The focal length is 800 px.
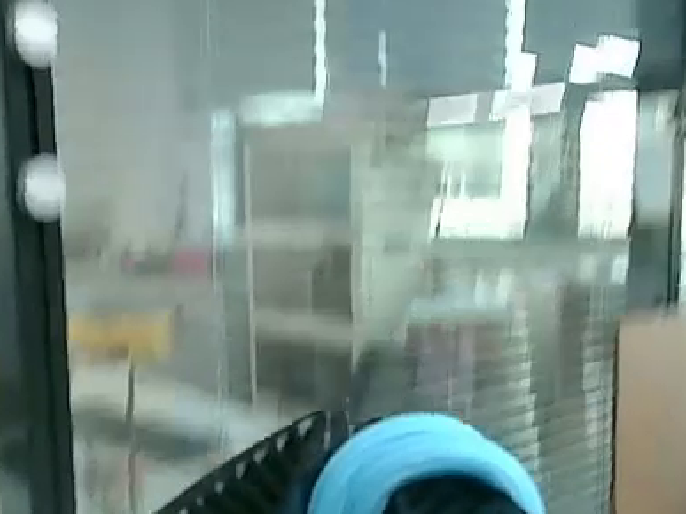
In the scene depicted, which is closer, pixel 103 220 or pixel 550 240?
pixel 103 220

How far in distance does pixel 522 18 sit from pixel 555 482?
615 mm

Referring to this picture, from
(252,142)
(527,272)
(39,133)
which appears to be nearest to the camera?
(39,133)

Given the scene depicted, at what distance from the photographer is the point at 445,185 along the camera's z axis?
920 millimetres

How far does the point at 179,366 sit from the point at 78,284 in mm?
118

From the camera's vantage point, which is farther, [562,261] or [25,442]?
[562,261]

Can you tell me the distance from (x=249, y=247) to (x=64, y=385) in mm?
208

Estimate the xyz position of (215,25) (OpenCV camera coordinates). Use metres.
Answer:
(-0.109, -0.199, 0.717)

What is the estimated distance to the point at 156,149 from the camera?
2.254 ft

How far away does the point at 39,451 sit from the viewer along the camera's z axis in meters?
0.628

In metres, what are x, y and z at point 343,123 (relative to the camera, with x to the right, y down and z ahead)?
(0.000, -0.134, 0.817)

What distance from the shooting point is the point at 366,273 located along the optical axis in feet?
2.790

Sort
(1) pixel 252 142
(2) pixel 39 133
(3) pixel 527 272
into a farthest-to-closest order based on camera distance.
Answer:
(3) pixel 527 272 > (1) pixel 252 142 > (2) pixel 39 133

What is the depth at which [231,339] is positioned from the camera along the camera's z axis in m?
0.746

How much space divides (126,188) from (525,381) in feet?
1.941

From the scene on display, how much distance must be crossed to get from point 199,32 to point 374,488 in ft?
2.115

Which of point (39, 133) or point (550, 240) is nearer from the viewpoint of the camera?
point (39, 133)

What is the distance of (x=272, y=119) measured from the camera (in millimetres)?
761

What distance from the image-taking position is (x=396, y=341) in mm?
884

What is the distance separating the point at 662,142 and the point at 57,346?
955 mm

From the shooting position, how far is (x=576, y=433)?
110.3 centimetres

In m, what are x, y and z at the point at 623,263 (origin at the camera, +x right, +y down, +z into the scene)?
(0.416, 0.009, 1.167)

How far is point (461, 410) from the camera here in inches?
37.65
